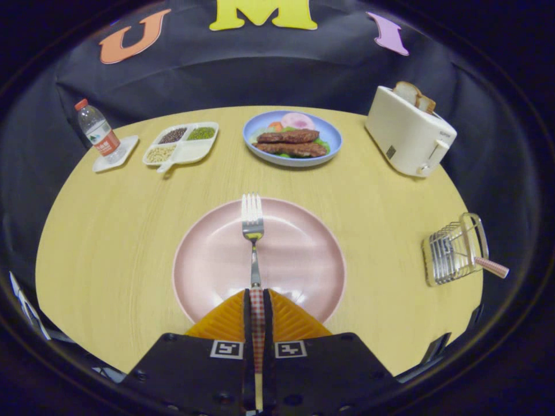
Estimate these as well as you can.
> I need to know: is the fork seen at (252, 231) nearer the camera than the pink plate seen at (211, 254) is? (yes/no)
yes
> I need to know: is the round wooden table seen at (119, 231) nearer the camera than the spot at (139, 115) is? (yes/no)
yes
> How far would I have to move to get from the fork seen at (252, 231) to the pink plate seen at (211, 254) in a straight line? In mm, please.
82mm
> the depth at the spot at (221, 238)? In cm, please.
23.3cm
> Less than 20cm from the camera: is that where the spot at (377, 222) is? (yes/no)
no
